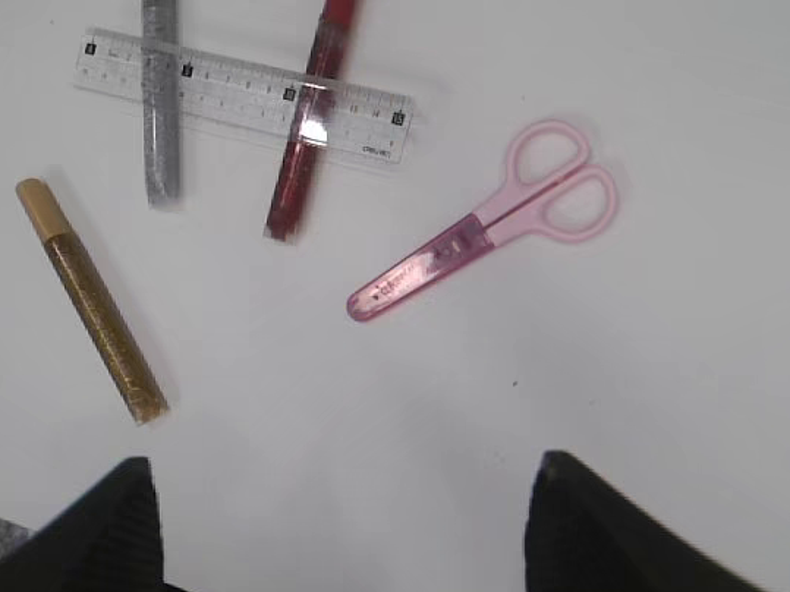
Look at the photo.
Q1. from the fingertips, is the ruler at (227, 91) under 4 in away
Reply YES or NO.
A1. NO

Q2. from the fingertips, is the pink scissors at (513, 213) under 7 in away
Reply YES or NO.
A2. NO

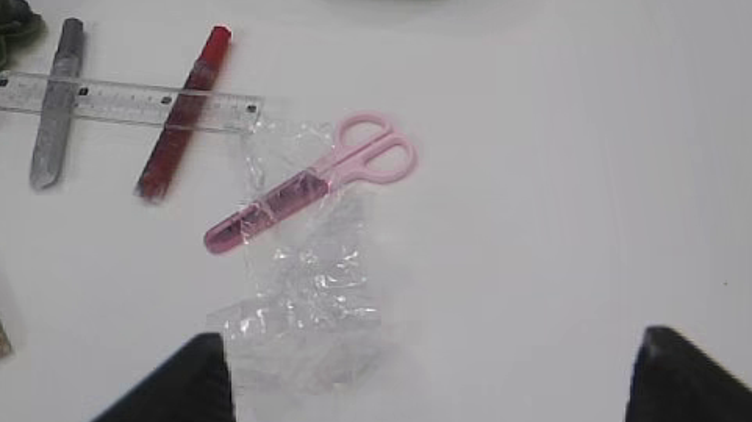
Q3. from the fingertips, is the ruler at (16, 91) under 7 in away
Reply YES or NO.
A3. NO

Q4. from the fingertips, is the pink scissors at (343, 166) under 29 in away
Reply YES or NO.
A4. YES

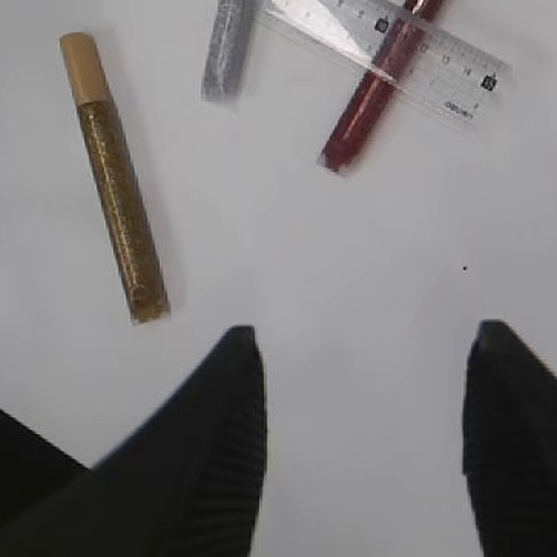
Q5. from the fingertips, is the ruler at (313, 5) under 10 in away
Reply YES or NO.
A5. YES

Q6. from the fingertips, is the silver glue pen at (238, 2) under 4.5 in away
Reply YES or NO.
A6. NO

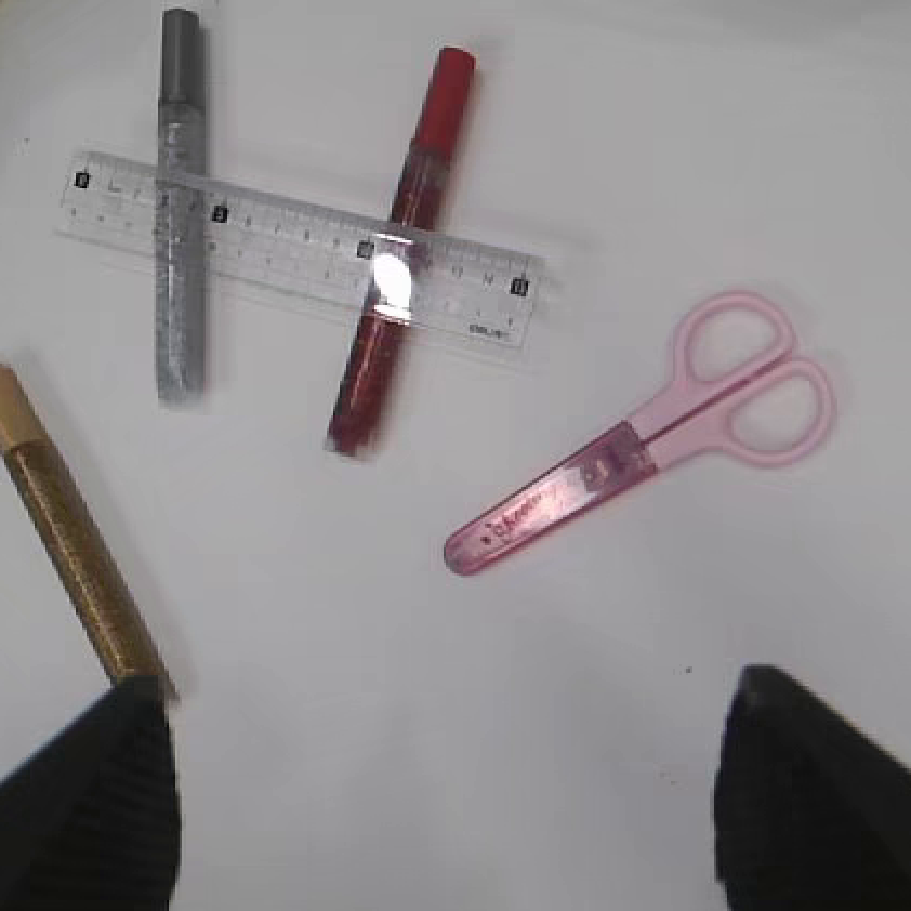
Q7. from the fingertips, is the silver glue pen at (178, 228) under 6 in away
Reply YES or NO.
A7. NO

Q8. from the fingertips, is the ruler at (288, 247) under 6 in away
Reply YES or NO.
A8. NO

